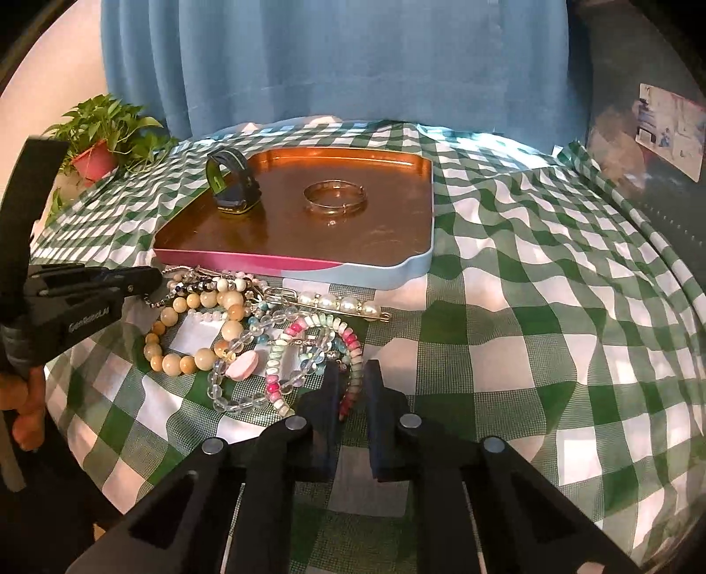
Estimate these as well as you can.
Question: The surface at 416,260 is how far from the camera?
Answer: 15.6 cm.

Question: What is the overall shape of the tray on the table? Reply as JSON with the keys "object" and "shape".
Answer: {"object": "tray", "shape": "rounded rectangle"}

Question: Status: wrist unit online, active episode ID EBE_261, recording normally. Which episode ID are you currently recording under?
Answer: The active episode ID is EBE_261.

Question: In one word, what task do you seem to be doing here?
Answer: Tidying

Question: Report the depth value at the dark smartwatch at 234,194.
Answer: 25.0 cm.

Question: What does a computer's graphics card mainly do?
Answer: Renders images for display

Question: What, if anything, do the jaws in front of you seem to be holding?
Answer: They don't seem to be gripping anything, though they are right by the pile of beaded jewellery.

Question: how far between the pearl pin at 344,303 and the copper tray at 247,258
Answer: 7.5 cm.

